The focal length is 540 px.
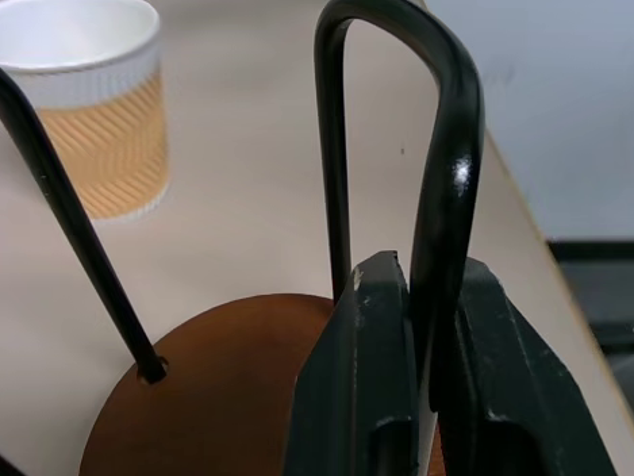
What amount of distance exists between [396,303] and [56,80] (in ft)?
0.605

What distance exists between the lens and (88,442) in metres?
0.174

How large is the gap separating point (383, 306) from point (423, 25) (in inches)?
1.59

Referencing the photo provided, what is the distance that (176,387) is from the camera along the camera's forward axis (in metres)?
0.185

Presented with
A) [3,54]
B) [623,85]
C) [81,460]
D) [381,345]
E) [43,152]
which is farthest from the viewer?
[623,85]

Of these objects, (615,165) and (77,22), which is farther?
(615,165)

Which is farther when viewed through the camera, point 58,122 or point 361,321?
point 58,122

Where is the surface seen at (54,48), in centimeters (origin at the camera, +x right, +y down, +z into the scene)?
(-12.3, -9.0, 25.6)

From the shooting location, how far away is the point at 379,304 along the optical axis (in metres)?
0.073

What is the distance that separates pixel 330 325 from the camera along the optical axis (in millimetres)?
74

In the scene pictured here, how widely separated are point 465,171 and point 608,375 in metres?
0.178

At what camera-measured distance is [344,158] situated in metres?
0.129

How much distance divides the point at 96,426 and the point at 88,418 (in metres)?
0.013

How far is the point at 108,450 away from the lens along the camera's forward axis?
6.74 inches

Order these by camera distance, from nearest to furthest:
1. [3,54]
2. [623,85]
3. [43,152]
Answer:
[43,152], [3,54], [623,85]

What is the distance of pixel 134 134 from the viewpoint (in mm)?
236

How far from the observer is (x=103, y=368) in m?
0.202

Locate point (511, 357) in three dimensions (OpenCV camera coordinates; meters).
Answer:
(0.024, 0.015, 0.065)

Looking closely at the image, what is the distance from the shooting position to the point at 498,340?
0.221 ft

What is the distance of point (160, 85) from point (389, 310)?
0.202 metres

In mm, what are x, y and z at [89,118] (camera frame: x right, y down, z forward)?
(-91, -49, 220)

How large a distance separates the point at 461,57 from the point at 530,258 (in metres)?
0.194
